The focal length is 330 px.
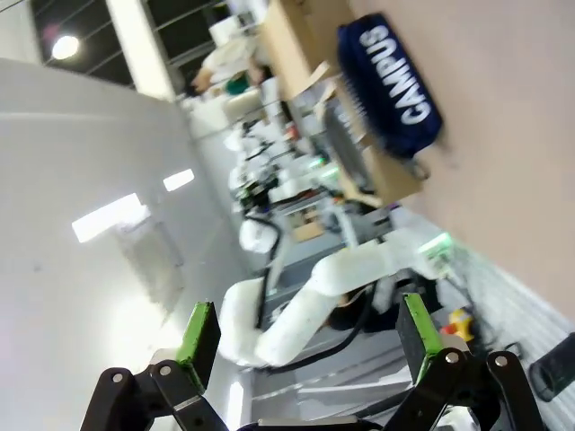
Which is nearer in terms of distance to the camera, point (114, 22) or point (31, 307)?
point (31, 307)

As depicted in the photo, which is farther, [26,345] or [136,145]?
[136,145]

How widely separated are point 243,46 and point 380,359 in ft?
11.35

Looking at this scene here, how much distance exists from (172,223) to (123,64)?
3.95 meters

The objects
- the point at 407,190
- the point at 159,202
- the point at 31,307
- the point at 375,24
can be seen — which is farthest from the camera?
the point at 159,202

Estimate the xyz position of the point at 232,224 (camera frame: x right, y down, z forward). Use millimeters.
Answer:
(-1056, 44, 6195)

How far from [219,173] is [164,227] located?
276.6 centimetres

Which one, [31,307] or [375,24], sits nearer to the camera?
[375,24]

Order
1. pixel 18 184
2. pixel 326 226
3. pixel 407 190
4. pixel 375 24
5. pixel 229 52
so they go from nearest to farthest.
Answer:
pixel 375 24 → pixel 407 190 → pixel 18 184 → pixel 229 52 → pixel 326 226

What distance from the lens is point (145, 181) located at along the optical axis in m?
3.50

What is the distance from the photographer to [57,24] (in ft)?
14.02

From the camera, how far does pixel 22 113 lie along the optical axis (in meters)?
1.70

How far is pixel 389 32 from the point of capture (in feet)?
1.29

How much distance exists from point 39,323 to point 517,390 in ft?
6.71

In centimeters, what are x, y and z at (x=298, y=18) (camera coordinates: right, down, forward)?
(2.5, -46.3, 64.8)

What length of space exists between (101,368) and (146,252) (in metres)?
1.38

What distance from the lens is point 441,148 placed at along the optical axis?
0.43 m

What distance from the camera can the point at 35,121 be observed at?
1.84 metres

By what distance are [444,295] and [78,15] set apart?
7.07 meters

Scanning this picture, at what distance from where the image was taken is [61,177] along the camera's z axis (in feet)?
6.69

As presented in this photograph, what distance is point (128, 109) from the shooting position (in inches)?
144.45

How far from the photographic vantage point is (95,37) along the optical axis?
4947 millimetres

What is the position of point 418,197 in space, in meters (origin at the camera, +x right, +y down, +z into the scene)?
(0.255, -0.046, 0.607)
